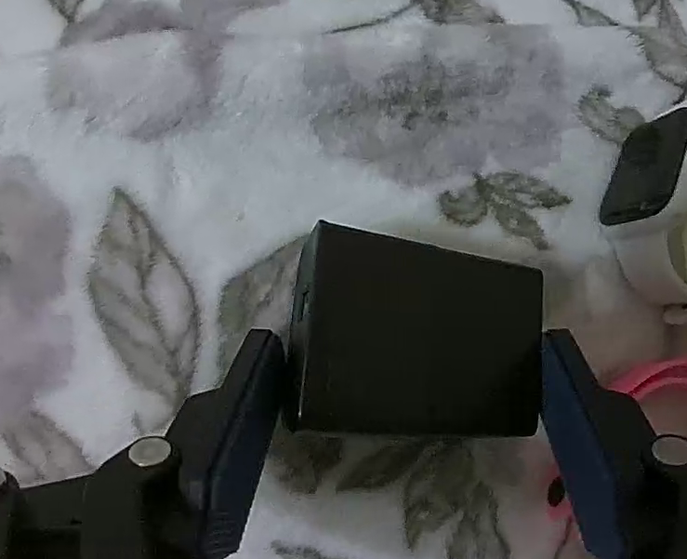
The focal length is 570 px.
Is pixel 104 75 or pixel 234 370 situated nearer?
pixel 234 370

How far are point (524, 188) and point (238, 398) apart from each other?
100mm

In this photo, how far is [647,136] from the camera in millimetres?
147

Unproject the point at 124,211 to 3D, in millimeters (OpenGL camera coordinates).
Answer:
(-54, 15, -133)

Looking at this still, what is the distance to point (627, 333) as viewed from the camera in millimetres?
149

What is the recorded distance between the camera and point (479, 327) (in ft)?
0.365

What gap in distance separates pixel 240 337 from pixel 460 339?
2.06 inches

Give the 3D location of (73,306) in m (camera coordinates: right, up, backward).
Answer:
(-0.065, -0.008, -0.127)

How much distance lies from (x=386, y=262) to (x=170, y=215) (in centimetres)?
5.7

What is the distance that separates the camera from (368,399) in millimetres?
105

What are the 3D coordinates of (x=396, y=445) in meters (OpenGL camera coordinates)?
(0.012, -0.041, -0.134)

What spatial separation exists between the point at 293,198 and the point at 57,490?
0.090 meters

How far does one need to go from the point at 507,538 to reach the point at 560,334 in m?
0.061

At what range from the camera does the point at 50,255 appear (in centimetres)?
12.8

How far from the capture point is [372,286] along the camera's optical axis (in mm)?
108

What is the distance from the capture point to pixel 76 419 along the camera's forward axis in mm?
123

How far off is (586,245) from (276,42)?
0.330 ft

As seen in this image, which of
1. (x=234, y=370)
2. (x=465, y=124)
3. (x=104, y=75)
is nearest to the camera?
(x=234, y=370)

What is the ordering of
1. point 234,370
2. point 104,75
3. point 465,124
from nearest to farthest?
point 234,370 → point 104,75 → point 465,124

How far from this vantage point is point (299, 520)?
0.420 ft

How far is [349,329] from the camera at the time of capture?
0.106 meters

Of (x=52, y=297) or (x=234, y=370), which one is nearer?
(x=234, y=370)

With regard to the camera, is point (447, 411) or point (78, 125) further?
point (78, 125)
